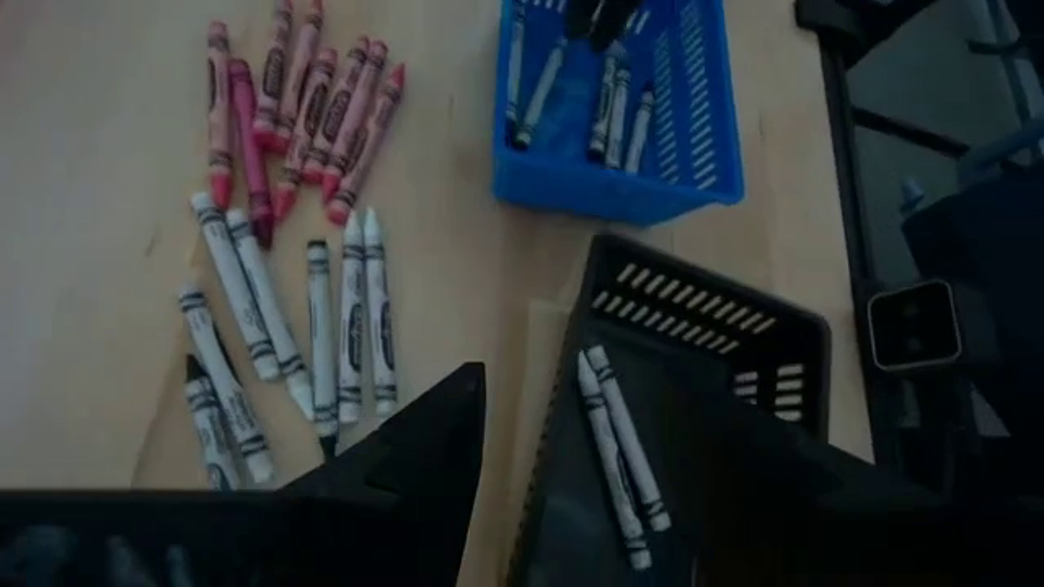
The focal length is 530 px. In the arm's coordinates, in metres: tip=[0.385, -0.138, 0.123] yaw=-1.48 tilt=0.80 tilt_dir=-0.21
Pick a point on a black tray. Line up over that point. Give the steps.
Black tray: pixel (694, 406)
Where the gripper would land: (464, 457)
Error right in the picture ≈ 0.010 m
Error up in the picture ≈ -0.009 m, after correcting for the viewing angle (in raw pixels, the point is above the landing spot)
Picture right, in the arm's axes = (cos(yaw), sin(yaw)) = (cos(-1.48), sin(-1.48)) = (0.091, -0.996)
Picture up, in the arm's axes = (-sin(yaw), cos(yaw)) = (0.996, 0.091)
Move = error right × picture right + error up × picture up = 0.010 × (0.091, -0.996) + (-0.009) × (0.996, 0.091) = (-0.008, -0.011) m
Target = tip + move = (0.385, -0.138) + (-0.008, -0.011) = (0.377, -0.149) m
Length of the move = √((-0.008)² + (-0.011)²) = 0.014 m
Already lined up (within 0.02 m)? 0.014 < 0.02, so yes
